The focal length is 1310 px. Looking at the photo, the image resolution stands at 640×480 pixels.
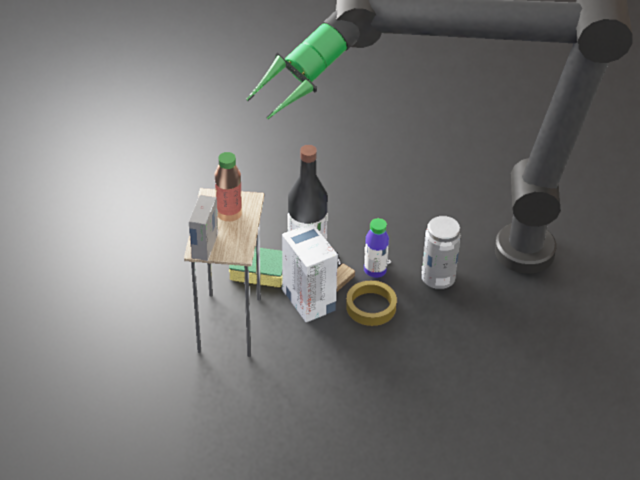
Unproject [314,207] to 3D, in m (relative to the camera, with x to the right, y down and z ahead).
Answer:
(-0.010, -0.061, 2.456)

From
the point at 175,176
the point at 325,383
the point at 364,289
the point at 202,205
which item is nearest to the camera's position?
the point at 202,205

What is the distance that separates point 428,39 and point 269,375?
1109 mm

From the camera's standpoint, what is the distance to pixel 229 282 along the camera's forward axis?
8.449ft

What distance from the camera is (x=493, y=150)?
9.427 feet

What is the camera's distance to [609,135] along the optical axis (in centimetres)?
291.7

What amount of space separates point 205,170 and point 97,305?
436mm

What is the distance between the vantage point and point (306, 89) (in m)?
2.44

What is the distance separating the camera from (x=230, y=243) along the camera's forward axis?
2.28 metres

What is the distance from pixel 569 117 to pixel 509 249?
0.35 metres

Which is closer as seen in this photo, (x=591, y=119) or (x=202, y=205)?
(x=202, y=205)

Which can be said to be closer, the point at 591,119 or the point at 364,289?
the point at 364,289

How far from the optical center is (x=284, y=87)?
3.02m

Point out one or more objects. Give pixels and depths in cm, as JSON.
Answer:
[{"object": "box", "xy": [203, 227], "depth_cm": 219.1}]

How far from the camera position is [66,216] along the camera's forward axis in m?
2.70

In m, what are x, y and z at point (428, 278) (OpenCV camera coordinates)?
(0.212, 0.075, 2.558)

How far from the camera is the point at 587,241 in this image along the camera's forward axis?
2675 mm

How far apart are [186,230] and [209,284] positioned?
0.643 ft
